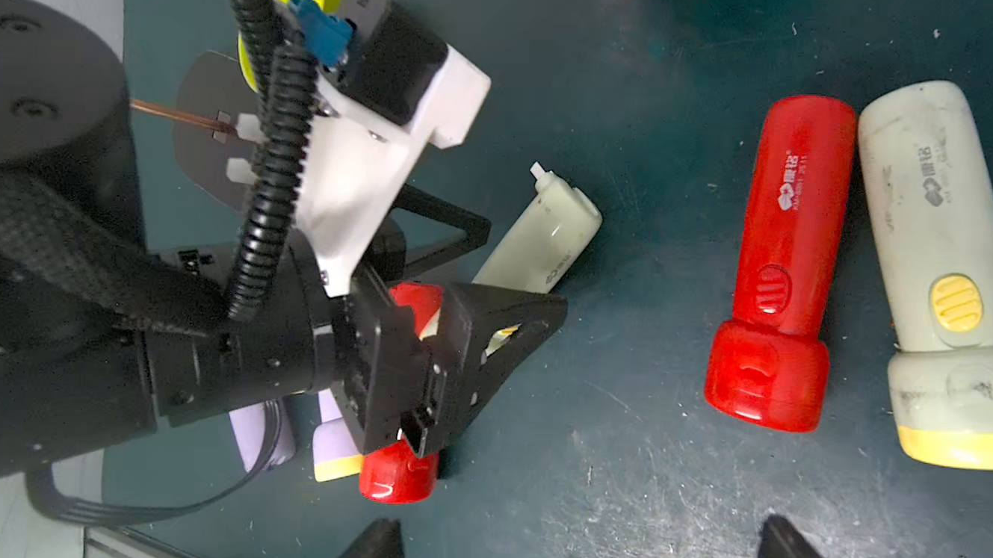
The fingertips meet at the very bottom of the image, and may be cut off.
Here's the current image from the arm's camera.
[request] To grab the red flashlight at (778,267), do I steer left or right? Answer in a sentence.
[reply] For alignment with the red flashlight at (778,267), the direction of travel is right.
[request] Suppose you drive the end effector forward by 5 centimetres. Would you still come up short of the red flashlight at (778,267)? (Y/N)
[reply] Y
